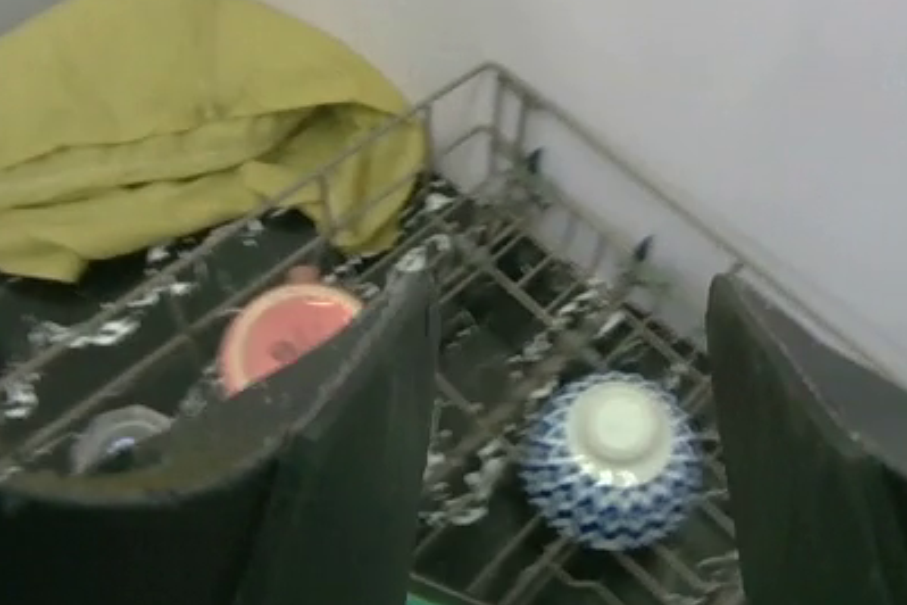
the blue-and-white bowl physical width - 110 mm
distance the blue-and-white bowl located at [608, 453] to the dish rack located at [573, 271] - 195 mm
the dish rack compared to the blue-and-white bowl, nearer - the blue-and-white bowl
